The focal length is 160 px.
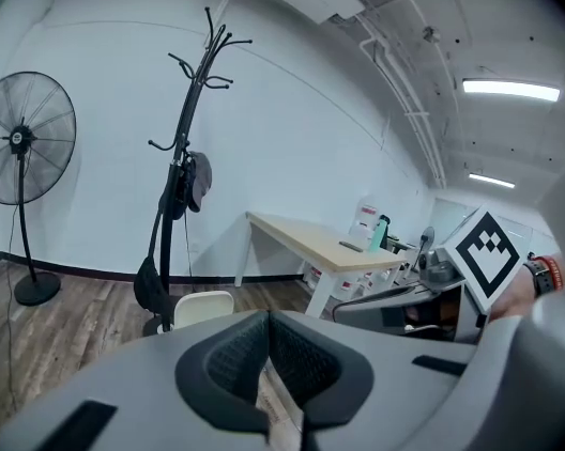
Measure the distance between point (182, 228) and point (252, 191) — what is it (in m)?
0.676

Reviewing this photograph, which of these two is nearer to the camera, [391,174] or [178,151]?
[178,151]

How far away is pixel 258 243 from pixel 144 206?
106.0 centimetres

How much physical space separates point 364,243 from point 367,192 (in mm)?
1331

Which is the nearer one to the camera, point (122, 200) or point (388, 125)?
point (122, 200)

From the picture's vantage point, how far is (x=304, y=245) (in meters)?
0.784

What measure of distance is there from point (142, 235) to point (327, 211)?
1967 mm

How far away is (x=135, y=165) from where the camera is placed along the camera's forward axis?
2.852ft

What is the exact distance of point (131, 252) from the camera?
0.987m

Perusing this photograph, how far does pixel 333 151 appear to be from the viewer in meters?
1.812

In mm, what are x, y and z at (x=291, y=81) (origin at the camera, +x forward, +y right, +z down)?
(1313, 117, -1417)

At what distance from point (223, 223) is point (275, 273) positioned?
870mm

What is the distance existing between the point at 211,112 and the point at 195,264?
1291mm

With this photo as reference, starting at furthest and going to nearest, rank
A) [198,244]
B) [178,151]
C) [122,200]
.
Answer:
[198,244] → [122,200] → [178,151]

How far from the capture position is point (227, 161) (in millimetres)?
1239

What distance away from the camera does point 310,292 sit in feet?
6.132

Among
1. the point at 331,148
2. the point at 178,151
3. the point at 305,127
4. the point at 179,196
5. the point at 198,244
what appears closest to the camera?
the point at 178,151

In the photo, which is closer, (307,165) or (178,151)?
(178,151)

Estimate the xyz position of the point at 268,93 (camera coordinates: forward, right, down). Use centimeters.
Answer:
(124.0, -10.7, -119.6)

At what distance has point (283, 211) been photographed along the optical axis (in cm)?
165.8

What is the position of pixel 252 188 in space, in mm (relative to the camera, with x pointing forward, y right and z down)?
(1418, -270, -333)

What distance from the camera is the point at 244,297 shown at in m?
1.417

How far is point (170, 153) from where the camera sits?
3.253 feet
